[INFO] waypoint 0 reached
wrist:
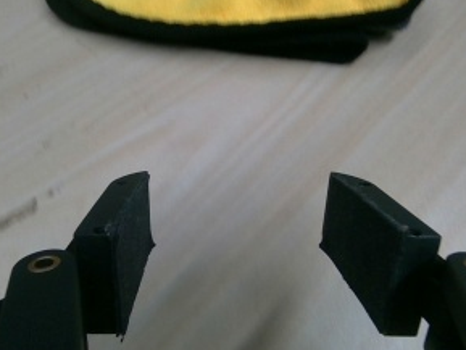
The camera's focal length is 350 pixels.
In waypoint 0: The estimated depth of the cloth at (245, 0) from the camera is 190 mm.
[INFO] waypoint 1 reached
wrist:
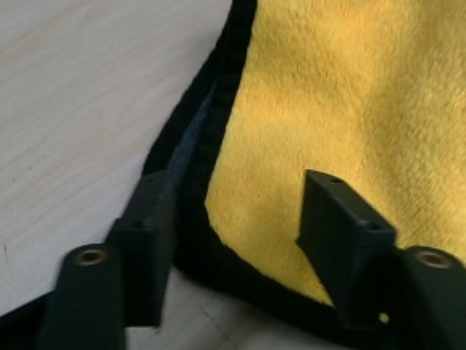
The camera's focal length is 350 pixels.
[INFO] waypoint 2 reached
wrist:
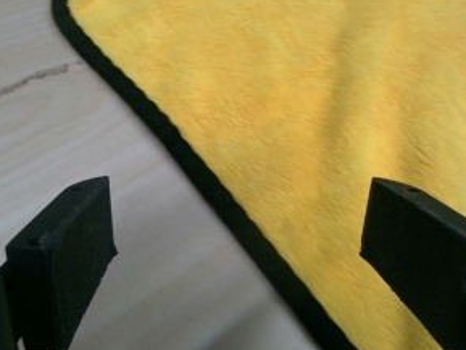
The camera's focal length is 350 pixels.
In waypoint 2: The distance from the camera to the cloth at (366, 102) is 198 mm.
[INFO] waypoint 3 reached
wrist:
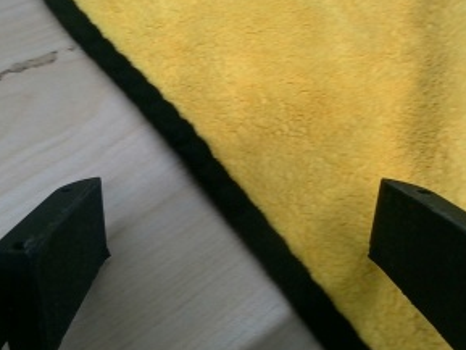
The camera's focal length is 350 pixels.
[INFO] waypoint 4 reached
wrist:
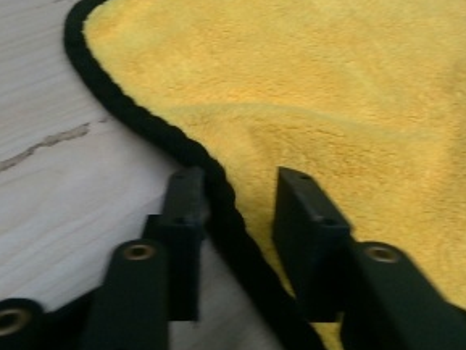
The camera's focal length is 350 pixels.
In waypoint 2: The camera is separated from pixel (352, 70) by 209 mm.
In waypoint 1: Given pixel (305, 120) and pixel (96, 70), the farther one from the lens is pixel (96, 70).
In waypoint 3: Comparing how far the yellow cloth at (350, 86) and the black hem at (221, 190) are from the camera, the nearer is the black hem.
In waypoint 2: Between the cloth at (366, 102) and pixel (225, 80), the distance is 79 mm.
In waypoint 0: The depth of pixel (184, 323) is 117 mm.
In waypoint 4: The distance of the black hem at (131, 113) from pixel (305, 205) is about 84 mm.
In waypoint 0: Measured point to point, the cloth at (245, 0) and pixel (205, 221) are 126 mm apart.
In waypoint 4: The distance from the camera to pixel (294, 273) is 83 mm.
